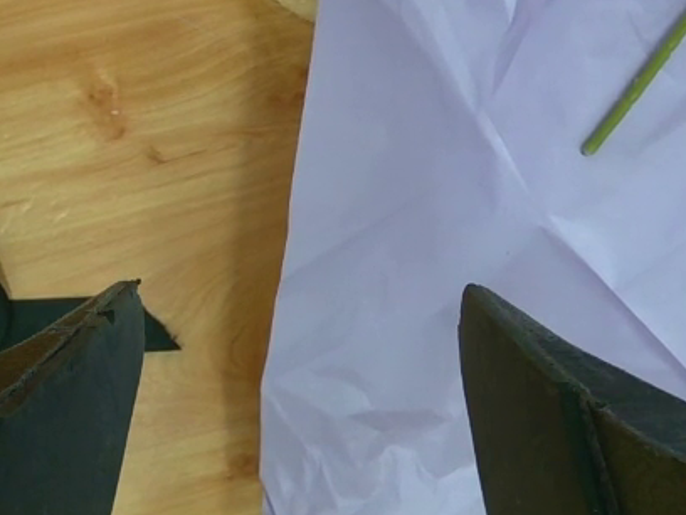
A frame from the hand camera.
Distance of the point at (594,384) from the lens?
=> Around 9.6 cm.
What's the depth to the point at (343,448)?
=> Maybe 29.0 cm.
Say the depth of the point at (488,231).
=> Somewhere near 33.9 cm.
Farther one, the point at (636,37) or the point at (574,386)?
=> The more distant is the point at (636,37).
